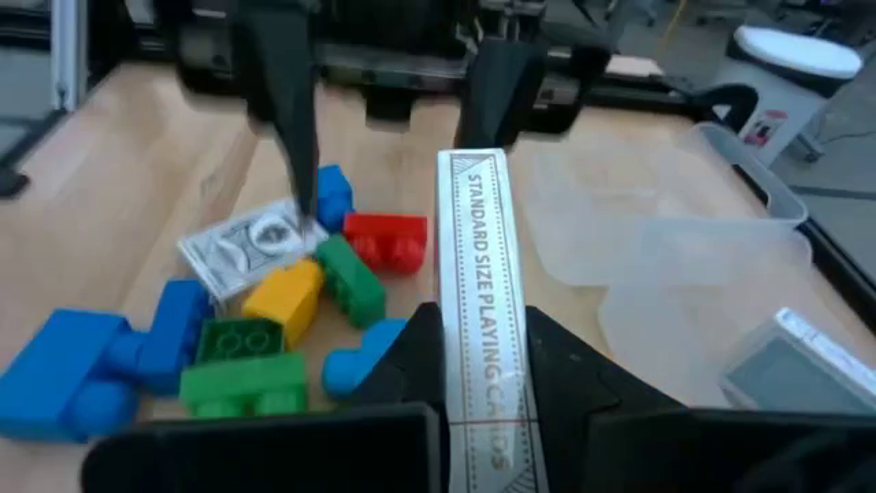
Query: Tell me if the blue brick at pixel (184, 310) would slide into a 6.5 cm opening without touching the sides. Reply YES or NO.
Result: YES
Query: How far is the blue brick at pixel (184, 310) from where the picture was taken?
Result: ~26.2 cm
Query: Please tell me how long the blue brick at pixel (184, 310) is.
Result: ~6.6 cm
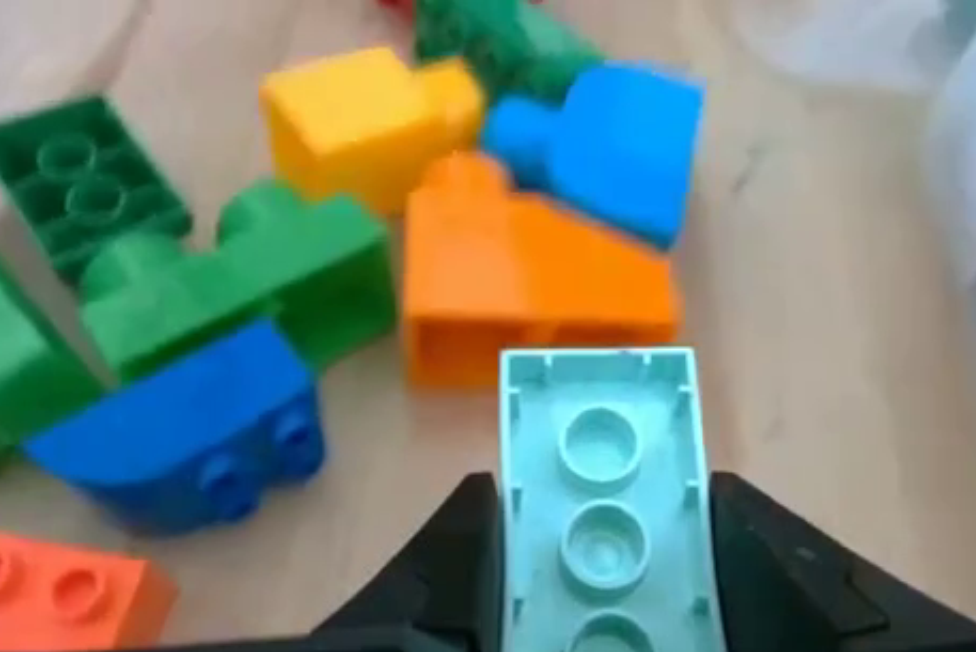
Query: Tell me if the yellow brick at pixel (368, 118) would slide into a 4 cm opening without touching the sides. Reply YES or NO.
Result: NO
Query: How far is the orange brick at pixel (524, 278) from where the picture was taken?
Result: ~16.0 cm
